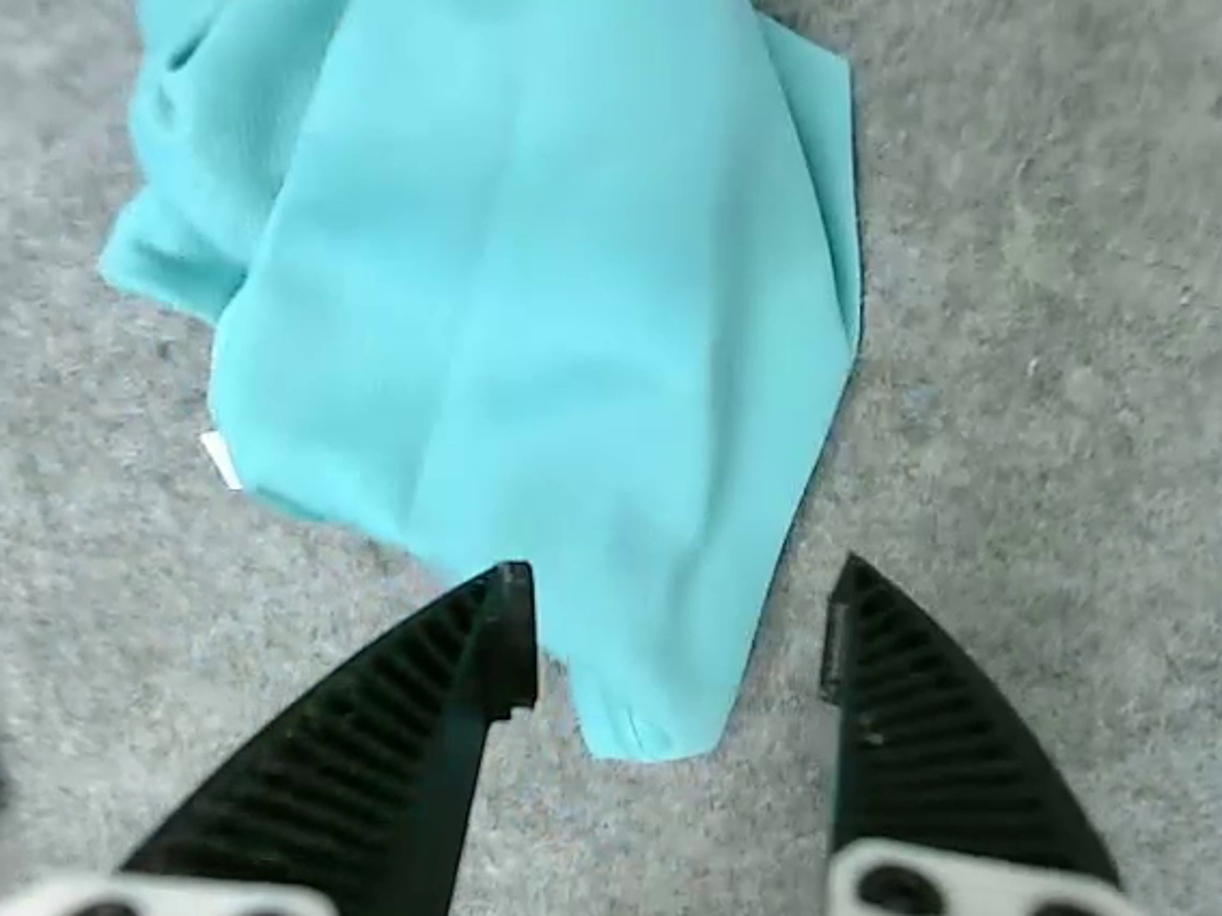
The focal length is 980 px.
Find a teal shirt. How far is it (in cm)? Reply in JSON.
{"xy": [518, 315], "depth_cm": 23.5}
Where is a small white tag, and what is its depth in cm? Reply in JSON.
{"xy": [220, 460], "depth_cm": 24.2}
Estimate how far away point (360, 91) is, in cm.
22.3
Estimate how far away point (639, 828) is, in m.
0.266
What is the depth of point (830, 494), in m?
0.242
